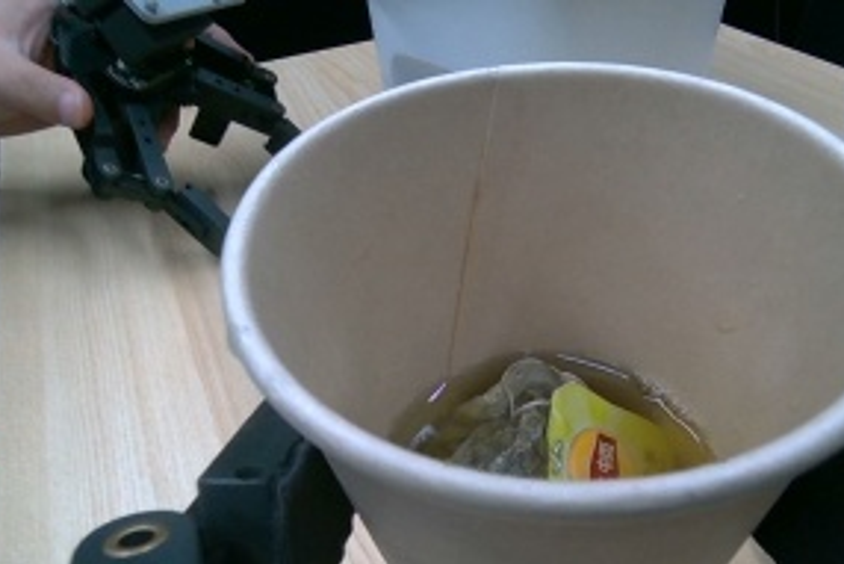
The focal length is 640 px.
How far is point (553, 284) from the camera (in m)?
0.124
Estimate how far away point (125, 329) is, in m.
0.301
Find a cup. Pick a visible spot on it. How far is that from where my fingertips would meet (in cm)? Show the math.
Where the fingertips would meet: at (539, 403), depth ≈ 11.2 cm
Cup: at (441, 36), depth ≈ 31.0 cm
Forward = object depth - fingertip depth = 31.0 - 11.2 = 19.8 cm
Right of the fingertips ≈ -3.1 cm
Down from the fingertips ≈ -16.4 cm
Distance = √(forward² + right² + down²) = √(19.8² + (-3.1)² + (-16.4)²) = 25.9 cm
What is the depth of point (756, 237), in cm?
8.7
